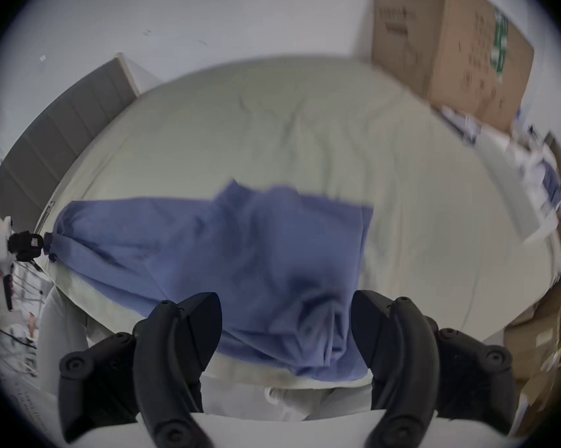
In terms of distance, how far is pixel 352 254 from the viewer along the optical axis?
6.87 inches

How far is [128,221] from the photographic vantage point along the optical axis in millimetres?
231

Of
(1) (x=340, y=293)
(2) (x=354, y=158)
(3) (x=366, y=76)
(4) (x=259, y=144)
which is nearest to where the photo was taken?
(1) (x=340, y=293)

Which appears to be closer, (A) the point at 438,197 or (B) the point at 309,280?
(B) the point at 309,280

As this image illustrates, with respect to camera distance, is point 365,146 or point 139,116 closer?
point 365,146

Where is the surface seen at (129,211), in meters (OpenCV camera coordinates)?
(-0.251, -0.018, 0.241)

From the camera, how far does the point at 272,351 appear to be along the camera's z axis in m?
0.15

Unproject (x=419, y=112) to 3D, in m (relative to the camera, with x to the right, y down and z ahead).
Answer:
(0.367, -0.288, 0.338)

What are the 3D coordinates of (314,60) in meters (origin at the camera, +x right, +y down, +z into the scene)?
(0.147, -0.723, 0.600)

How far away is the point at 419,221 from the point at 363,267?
10.7 cm

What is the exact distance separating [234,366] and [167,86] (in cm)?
117.3

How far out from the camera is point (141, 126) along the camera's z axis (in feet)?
1.43

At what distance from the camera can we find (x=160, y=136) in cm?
36.3

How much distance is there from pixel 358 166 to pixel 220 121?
0.983 feet

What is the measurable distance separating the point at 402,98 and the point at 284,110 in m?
0.37

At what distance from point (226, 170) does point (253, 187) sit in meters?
0.06

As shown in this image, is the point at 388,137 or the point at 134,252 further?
the point at 388,137

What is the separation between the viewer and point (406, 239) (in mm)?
191

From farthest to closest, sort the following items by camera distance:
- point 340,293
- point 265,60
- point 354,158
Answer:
point 265,60 > point 354,158 > point 340,293

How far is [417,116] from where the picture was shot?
327mm

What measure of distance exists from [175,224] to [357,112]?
0.40 m

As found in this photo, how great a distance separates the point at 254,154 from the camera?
10.96 inches

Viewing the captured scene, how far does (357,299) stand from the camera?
0.11 metres
